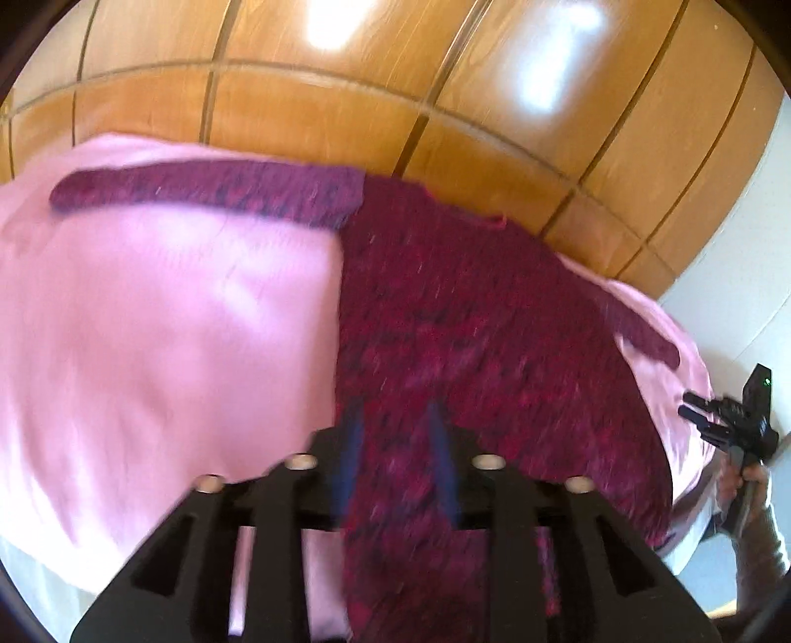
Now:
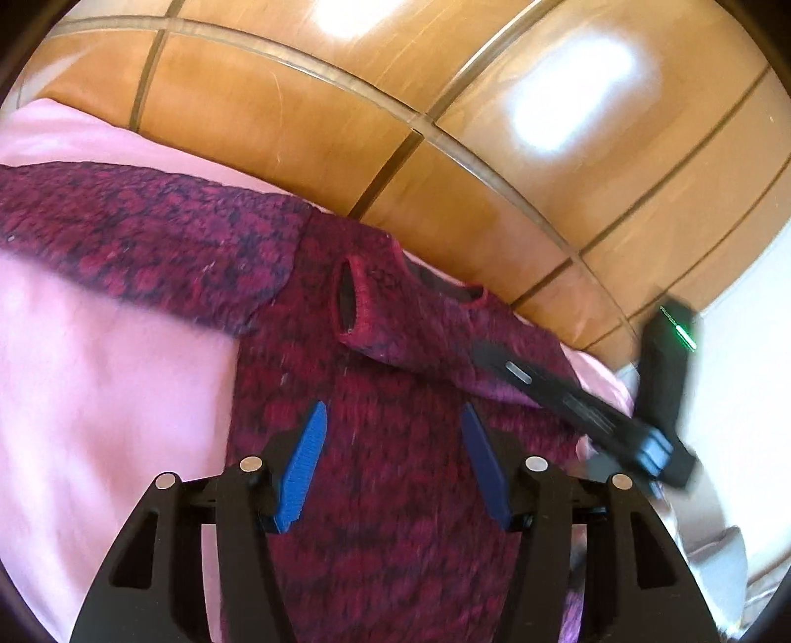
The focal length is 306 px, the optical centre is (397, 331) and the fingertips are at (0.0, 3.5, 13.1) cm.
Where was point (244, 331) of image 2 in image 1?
[341, 226]
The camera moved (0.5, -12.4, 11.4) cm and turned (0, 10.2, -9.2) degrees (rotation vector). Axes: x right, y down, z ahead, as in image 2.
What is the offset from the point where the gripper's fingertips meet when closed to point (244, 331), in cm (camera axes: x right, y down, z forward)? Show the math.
In image 1: (341, 226)
Lens distortion: too large to triangulate
Estimated depth ≈ 18.1 cm
Right of the camera ≈ -9.9 cm
Down from the camera ≈ 0.0 cm
Offset = (right, down, depth) - fingertips = (-9.9, 0.0, 18.1) - (0.0, 3.5, 13.1) = (-9.9, -3.5, 5.0) cm
Between the fingers? no
